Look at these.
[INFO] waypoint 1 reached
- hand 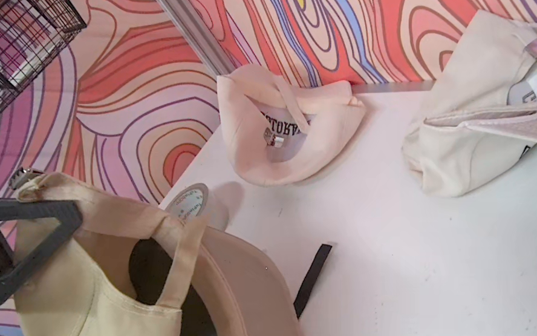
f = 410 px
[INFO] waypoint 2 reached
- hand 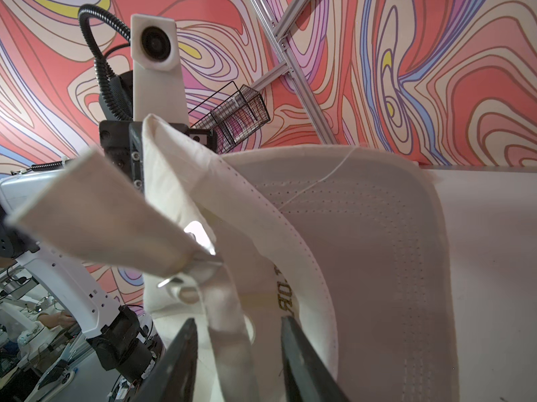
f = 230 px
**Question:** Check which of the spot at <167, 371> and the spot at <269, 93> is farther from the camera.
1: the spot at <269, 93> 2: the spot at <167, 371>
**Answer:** 1: the spot at <269, 93>

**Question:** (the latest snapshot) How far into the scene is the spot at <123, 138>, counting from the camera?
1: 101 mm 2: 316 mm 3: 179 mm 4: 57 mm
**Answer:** 3: 179 mm

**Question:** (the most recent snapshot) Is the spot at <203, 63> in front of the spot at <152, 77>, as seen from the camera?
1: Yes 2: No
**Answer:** 2: No

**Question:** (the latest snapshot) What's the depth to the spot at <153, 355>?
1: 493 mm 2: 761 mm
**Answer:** 1: 493 mm

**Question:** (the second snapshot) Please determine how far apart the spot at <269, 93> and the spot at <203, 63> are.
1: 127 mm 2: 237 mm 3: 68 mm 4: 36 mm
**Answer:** 2: 237 mm

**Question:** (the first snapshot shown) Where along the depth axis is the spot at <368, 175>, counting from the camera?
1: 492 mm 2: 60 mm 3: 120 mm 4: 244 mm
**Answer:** 1: 492 mm

